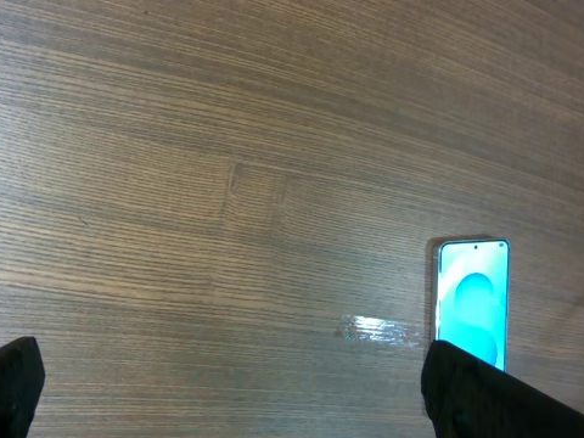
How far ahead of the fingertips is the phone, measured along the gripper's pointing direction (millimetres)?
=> Approx. 186 millimetres.
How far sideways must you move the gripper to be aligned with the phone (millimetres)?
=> I'd say 184 millimetres right.
